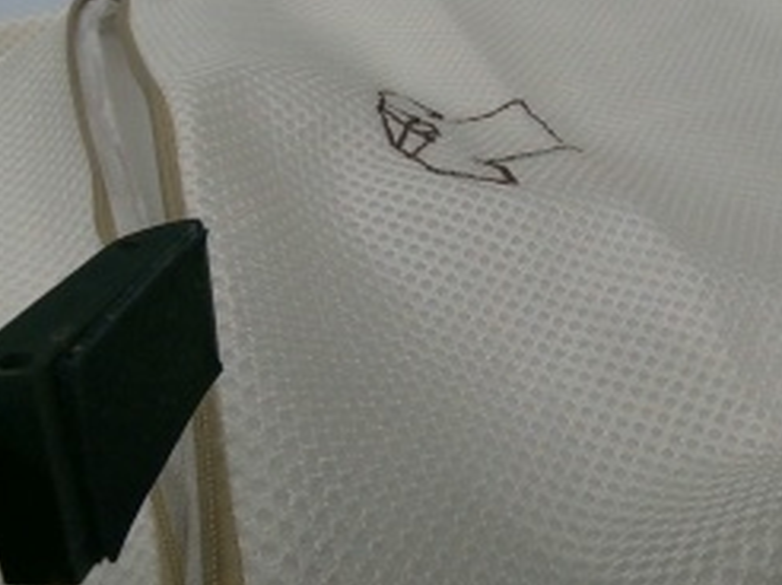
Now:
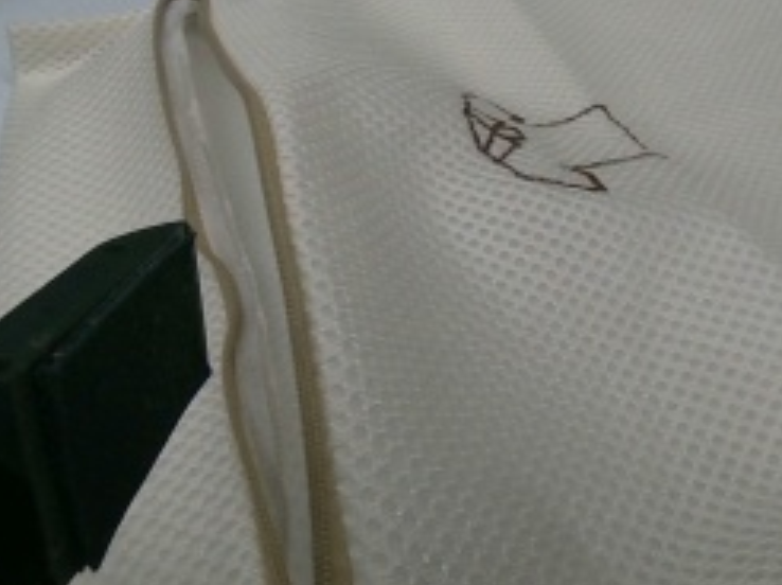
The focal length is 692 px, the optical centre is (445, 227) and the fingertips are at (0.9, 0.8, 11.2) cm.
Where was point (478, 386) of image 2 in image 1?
[381, 376]
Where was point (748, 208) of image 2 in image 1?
[657, 197]
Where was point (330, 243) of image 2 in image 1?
[228, 239]
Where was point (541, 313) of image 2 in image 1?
[449, 303]
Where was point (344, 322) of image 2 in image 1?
[240, 316]
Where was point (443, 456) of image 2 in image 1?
[340, 445]
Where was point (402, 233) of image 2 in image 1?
[308, 228]
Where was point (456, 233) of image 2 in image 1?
[365, 227]
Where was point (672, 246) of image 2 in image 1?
[579, 235]
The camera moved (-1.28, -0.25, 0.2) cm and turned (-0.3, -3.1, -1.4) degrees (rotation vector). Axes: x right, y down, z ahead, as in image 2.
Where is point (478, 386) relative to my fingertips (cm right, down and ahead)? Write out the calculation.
Same point in image 1: (381, 376)
Lens distortion: small
Without the rotation = (381, 376) rotated by (0.3, 3.1, 1.4) degrees = (415, 371)
Disparity in x = 415 − 478 = -63 px
Pixels from centre = 415 − 445 = -30 px
Depth = (focal length × move right − pixels from centre × move ahead) / disparity = (692 × (-1.28) − (-30) × 0.2) / (-63) = (-885.76 − (-6)) / (-63) = -879.76 / (-63) = 14.0 cm
Right of the camera = (x − centre x) × depth / focal length = (478 − 445) × 14.0 / 692 = 0.7 cm
Down from the camera = (y − centre y) × depth / focal length = (386 − 227) × 14.0 / 692 = 3.2 cm
From the fingertips = (right, down, depth) − fingertips = (0.7, 3.2, 14.0) − (0.9, 0.8, 11.2) = (-0.2, 2.4, 2.8) cm
Between the fingers? no
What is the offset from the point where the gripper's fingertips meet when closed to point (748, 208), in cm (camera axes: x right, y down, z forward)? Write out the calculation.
Same point in image 1: (657, 197)
Lens distortion: small
Without the rotation = (657, 197) rotated by (0.3, 3.1, 1.4) degrees = (699, 199)
Disparity in x = 699 − 748 = -49 px
Pixels from centre = 699 − 445 = 254 px
Depth = (focal length × move right − pixels from centre × move ahead) / disparity = (692 × (-1.28) − 254 × 0.2) / (-49) = (-885.76 − 50.8) / (-49) = -936.56 / (-49) = 19.1 cm
Right of the camera = (x − centre x) × depth / focal length = (748 − 445) × 19.1 / 692 = 8.4 cm
Down from the camera = (y − centre y) × depth / focal length = (208 − 227) × 19.1 / 692 = -0.5 cm
From the fingertips = (right, down, depth) − fingertips = (8.4, -0.5, 19.1) − (0.9, 0.8, 11.2) = (7.5, -1.3, 7.9) cm
Between the fingers? no
